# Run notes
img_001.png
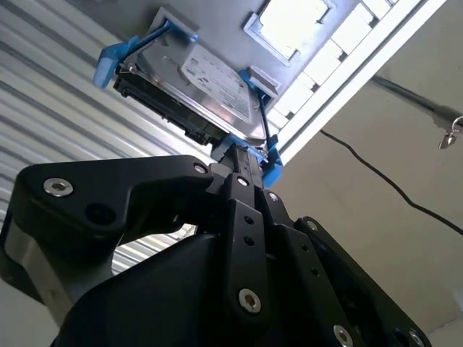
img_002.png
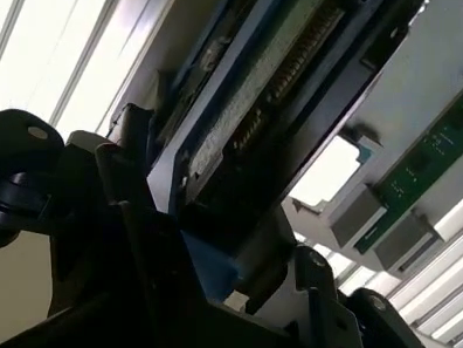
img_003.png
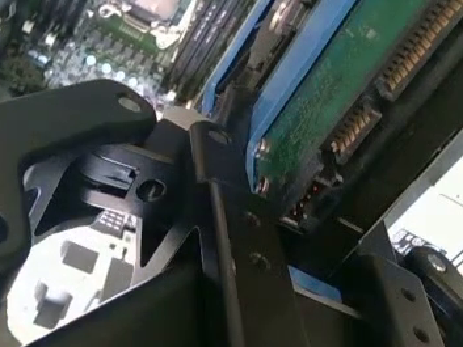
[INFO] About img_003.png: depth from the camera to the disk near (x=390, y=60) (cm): 9
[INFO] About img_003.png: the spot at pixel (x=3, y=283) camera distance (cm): 7
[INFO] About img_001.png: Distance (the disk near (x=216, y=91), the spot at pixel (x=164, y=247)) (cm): 31
